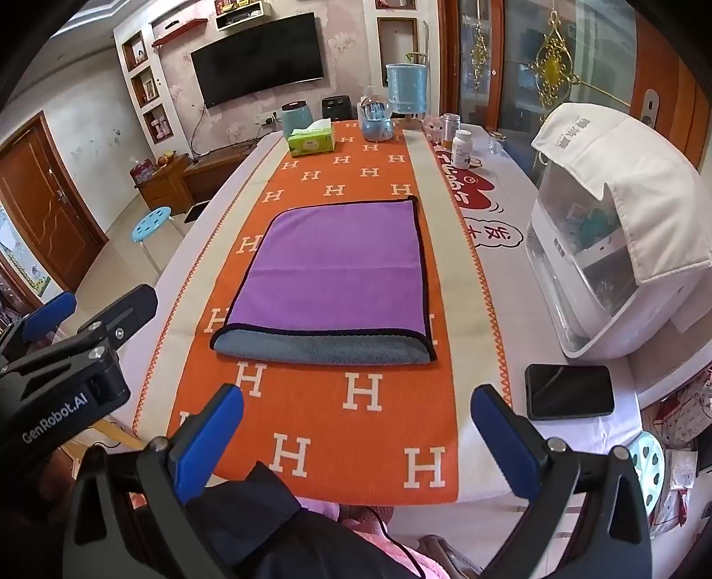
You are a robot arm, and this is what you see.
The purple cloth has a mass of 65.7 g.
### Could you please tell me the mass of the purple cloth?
The purple cloth has a mass of 65.7 g.

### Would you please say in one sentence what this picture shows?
It shows a purple cloth laid out on a table in a home, seen from behind black gripper jaws with blue pads.

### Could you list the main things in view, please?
Purple cloth, orange runner, table, phone, tissue box, containers, television, stools, doors, grippers.

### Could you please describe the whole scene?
A long table in a home is covered with a pale cloth and an orange runner patterned with the letter H, and a purple cloth with a folded grey edge lies on top. A black phone, a tissue box and several containers are also on the table, with a white covered case to the right. Black and blue gripper parts show in the foreground, and a television hangs on the far wall.

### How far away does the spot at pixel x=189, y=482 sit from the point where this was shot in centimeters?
6.2

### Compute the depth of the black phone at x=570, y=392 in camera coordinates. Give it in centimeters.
26.3

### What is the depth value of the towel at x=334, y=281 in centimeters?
41.0

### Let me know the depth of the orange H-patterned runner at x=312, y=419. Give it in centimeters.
29.5

